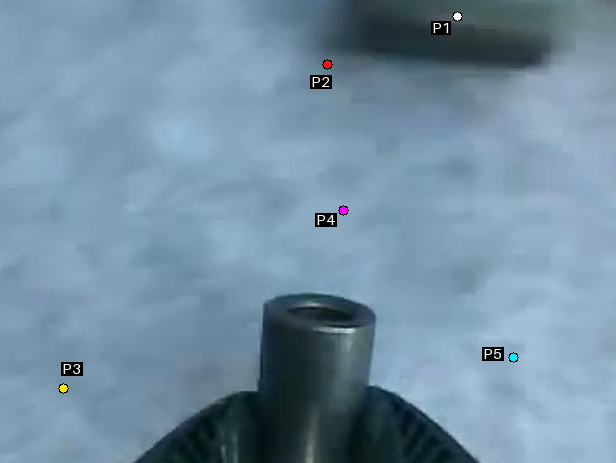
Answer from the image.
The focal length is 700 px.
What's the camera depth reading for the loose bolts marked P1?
4.5 inches
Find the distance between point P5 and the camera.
5.3 inches
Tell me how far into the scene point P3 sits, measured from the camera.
5.5 inches
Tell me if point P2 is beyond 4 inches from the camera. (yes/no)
yes
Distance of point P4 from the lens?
5.3 inches
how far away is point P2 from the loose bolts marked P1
1.0 inches
